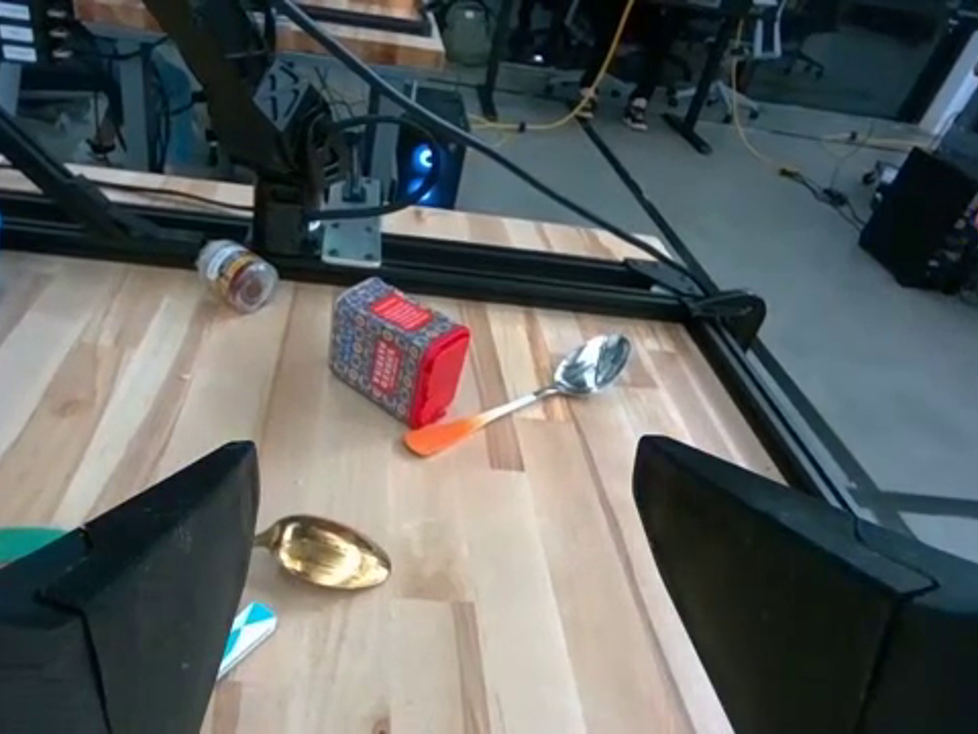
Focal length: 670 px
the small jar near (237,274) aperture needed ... 4.0 centimeters
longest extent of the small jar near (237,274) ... 6.4 centimeters
